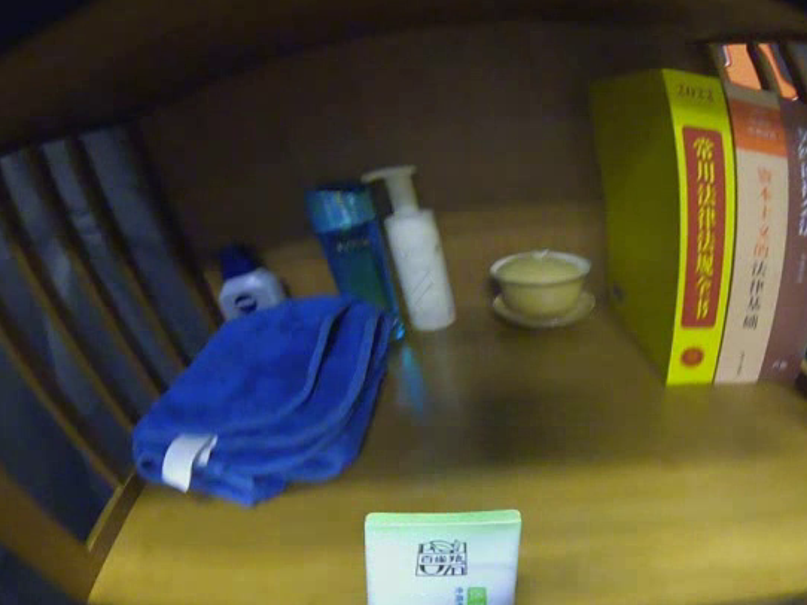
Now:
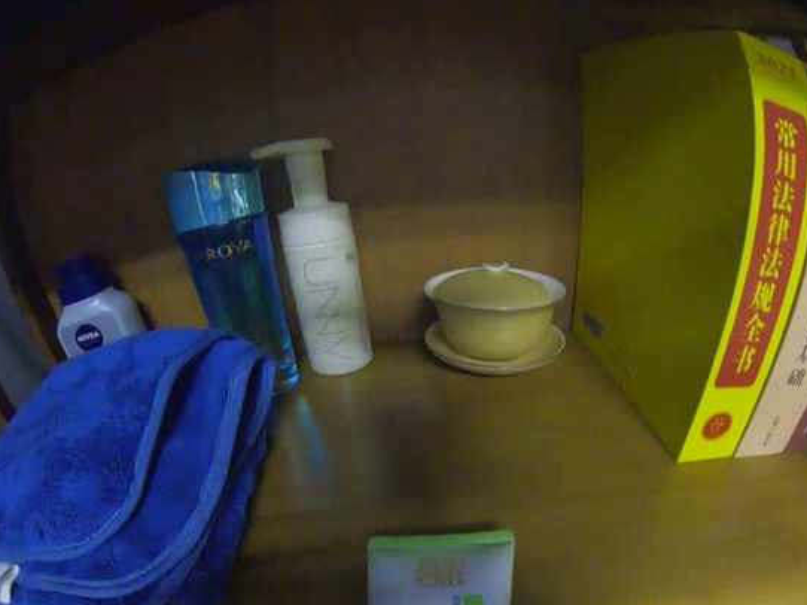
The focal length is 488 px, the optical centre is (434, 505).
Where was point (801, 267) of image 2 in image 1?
[732, 242]
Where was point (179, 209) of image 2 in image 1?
[315, 217]
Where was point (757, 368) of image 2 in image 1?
[713, 315]
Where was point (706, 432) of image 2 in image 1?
[684, 362]
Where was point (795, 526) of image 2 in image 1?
[757, 429]
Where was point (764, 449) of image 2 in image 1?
[739, 377]
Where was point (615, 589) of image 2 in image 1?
[611, 457]
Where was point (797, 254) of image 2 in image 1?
[726, 233]
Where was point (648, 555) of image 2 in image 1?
[637, 439]
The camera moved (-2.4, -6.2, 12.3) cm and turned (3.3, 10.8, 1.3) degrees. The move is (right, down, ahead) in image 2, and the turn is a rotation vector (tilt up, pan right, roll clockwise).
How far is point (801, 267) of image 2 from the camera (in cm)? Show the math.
Match in image 1: (732, 242)
Lens distortion: too large to triangulate
Estimated depth: about 15.2 cm
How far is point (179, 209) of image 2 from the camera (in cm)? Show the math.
Match in image 1: (315, 217)
Lens distortion: too large to triangulate
Estimated depth: about 20.5 cm
